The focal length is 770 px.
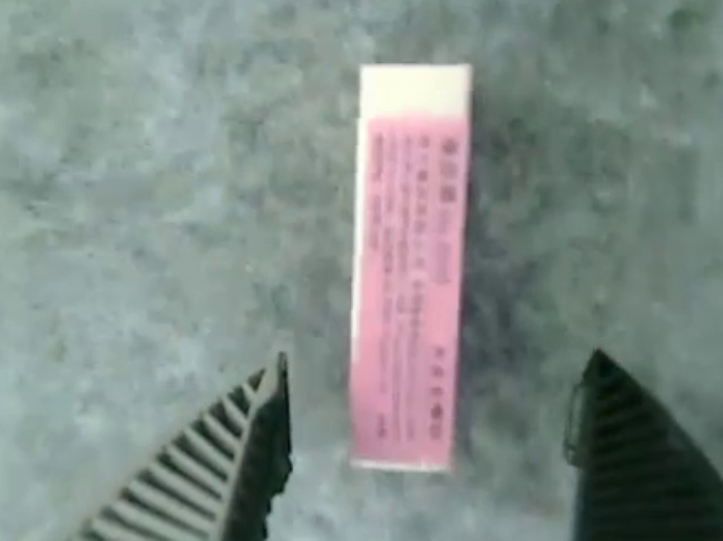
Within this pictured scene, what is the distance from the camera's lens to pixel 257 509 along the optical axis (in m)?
0.106

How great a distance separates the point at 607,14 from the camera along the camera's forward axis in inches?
4.82

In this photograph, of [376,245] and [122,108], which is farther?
[122,108]

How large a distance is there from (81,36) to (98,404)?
0.213 feet

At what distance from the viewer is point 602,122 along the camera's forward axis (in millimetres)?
125

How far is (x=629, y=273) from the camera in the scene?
0.418 ft

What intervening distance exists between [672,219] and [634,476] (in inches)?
1.86

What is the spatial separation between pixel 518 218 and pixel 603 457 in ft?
0.143

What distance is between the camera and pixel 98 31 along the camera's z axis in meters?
0.133

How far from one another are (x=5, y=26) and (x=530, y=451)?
11.6 cm

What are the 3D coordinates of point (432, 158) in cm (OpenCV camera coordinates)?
(1.0, -1.5, 10.6)

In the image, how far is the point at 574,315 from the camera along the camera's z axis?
0.130 meters

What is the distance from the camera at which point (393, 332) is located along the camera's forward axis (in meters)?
0.110

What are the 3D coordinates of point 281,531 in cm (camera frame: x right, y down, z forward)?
(-1.5, 4.8, 14.1)

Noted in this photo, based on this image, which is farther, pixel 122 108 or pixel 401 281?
pixel 122 108

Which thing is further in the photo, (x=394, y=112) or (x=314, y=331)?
(x=314, y=331)

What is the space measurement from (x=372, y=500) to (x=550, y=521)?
0.032 meters

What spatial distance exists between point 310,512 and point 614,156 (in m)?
0.082

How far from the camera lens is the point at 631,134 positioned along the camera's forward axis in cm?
12.4

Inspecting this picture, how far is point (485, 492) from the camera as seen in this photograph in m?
0.136

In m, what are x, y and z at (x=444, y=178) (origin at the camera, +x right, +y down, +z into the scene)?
(0.011, -0.013, 0.106)
